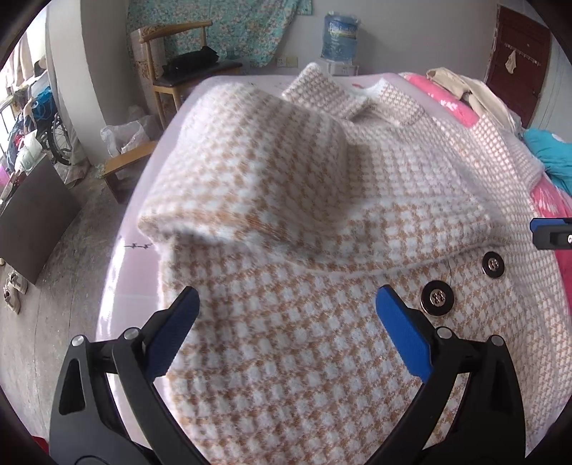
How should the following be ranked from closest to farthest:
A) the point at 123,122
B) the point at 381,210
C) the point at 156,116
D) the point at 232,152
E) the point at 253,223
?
the point at 253,223, the point at 232,152, the point at 381,210, the point at 123,122, the point at 156,116

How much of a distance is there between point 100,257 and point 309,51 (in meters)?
1.848

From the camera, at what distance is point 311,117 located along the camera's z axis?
0.181m

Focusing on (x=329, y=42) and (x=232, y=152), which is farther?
(x=329, y=42)

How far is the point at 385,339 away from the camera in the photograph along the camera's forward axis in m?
0.113

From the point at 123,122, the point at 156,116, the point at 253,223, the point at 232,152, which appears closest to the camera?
the point at 253,223

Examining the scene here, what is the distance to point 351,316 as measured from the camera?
0.124 metres

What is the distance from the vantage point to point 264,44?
1.164 m

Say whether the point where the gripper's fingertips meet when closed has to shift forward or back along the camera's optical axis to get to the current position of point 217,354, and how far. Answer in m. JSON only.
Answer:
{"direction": "back", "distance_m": 0.025}

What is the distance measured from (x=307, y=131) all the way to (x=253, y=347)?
0.160m

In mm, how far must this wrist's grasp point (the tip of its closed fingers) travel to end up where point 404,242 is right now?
83

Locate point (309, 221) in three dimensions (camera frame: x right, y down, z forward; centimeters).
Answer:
(1.3, -0.4, 12.4)

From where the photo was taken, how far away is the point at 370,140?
0.237 metres

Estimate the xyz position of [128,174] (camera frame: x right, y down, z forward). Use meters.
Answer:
(-0.761, -0.262, 0.831)

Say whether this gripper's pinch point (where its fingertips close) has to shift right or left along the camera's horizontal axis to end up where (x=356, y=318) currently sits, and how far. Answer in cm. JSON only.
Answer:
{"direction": "right", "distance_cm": 4.3}

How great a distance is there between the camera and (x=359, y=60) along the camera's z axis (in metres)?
1.338

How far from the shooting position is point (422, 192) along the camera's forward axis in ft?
0.534

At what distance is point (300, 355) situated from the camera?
110mm

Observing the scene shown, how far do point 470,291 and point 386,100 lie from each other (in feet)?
1.115

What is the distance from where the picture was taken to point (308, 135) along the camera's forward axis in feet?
0.537

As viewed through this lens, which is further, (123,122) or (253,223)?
(123,122)

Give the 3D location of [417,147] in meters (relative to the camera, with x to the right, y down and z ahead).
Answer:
(0.141, -0.087, 0.195)

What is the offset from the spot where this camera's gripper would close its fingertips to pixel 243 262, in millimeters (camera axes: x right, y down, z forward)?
(-29, -13, 14)

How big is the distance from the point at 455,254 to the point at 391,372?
0.108 meters

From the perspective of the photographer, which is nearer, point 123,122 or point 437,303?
point 437,303

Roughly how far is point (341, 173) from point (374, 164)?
0.050 metres

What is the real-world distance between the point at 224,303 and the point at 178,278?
0.112ft
